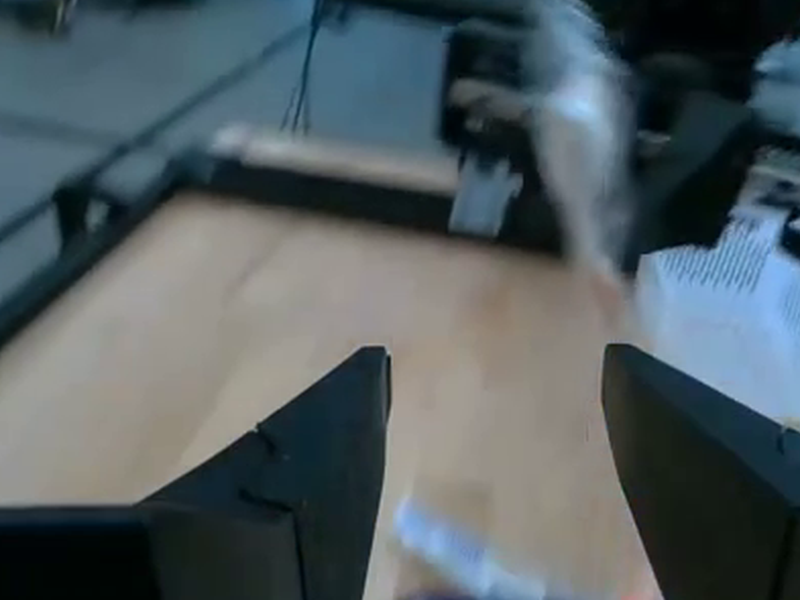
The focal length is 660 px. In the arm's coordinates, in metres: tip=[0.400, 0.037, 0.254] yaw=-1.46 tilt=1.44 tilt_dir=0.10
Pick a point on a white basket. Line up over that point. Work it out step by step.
White basket: at (772, 338)
Spot straight below the gripper: below the picture
Gap right in the picture ≈ 0.223 m
Gap up in the picture ≈ 0.261 m
Picture right, in the arm's axes = (cos(yaw), sin(yaw)) = (cos(-1.46), sin(-1.46)) = (0.111, -0.994)
Picture up, in the arm's axes = (-sin(yaw), cos(yaw)) = (0.994, 0.111)
Move = gap right × picture right + gap up × picture up = 0.223 × (0.111, -0.994) + 0.261 × (0.994, 0.111) = (0.284, -0.193) m
Target = tip + move = (0.400, 0.037) + (0.284, -0.193) = (0.684, -0.156) m
Length of the move = √(0.284² + (-0.193)²) = 0.343 m
Lined up to begin with (within 0.02 m)? 0.343 ≥ 0.02, so no
